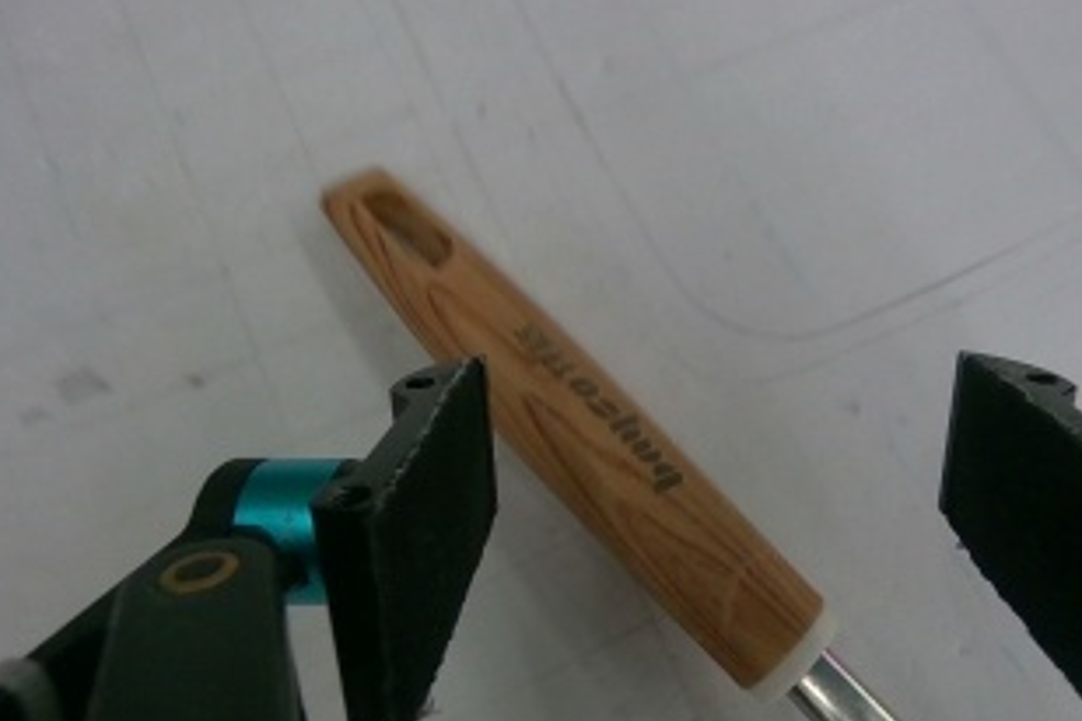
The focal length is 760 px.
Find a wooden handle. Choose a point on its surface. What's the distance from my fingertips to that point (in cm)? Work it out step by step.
Where the fingertips would meet: at (700, 421), depth ≈ 11.2 cm
Wooden handle: at (593, 442), depth ≈ 12.7 cm
Ahead = object depth - fingertip depth = 12.7 - 11.2 = 1.5 cm
Right of the fingertips ≈ -1.7 cm
Down from the fingertips ≈ 0.4 cm
Distance = sqrt(ahead^2 + right^2 + down^2) = sqrt(1.5^2 + (-1.7)^2 + 0.4^2) = 2.3 cm
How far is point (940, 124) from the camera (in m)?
0.173
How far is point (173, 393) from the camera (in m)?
0.143
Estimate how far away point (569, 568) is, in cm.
14.1
